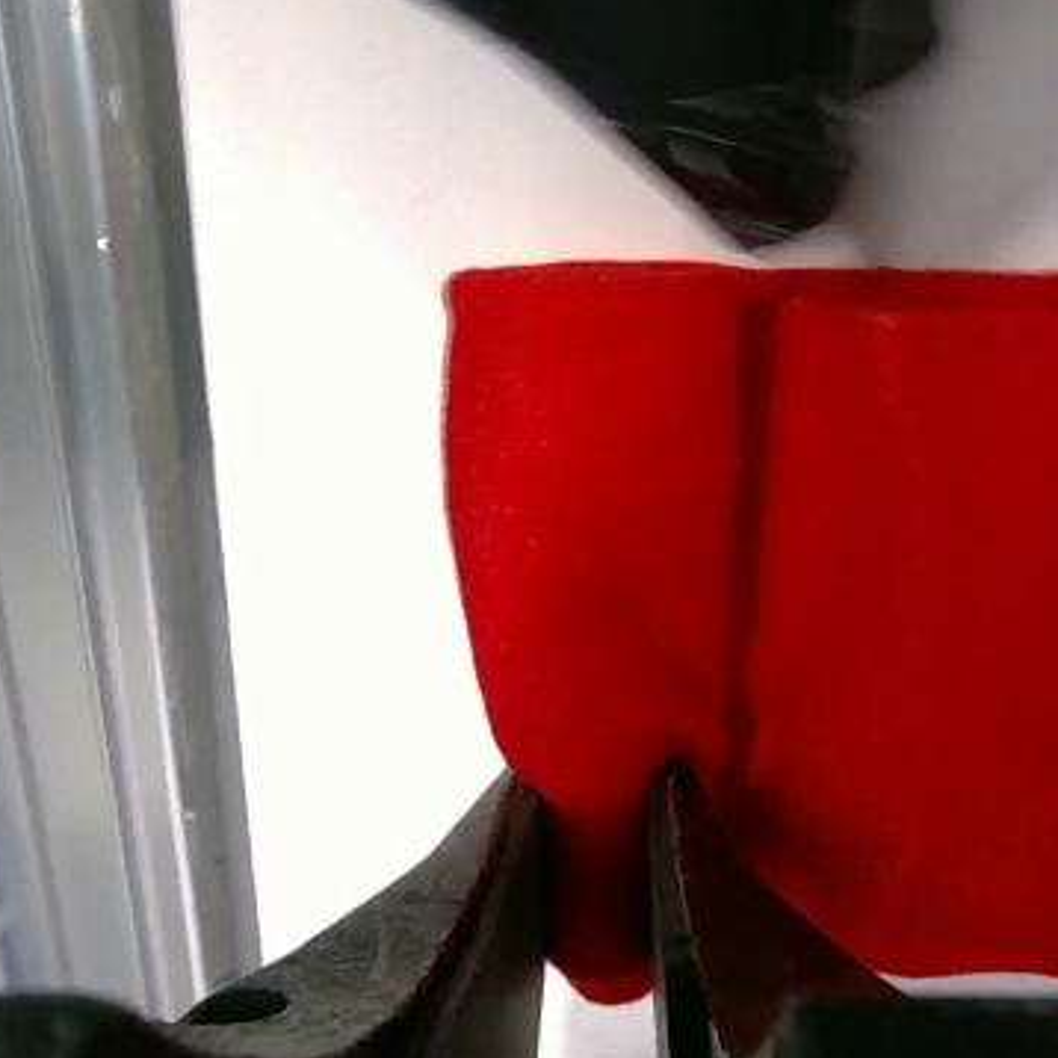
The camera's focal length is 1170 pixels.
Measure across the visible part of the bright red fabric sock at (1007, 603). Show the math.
Real size ≈ 8.0 cm
Edge pixels: (1001, 969), (1014, 280)
Size in pixels = √((1014 − 1001)² + (969 − 280)²) = 689 px
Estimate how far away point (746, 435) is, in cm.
12.4
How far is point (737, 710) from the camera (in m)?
0.14
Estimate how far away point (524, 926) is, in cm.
10.8
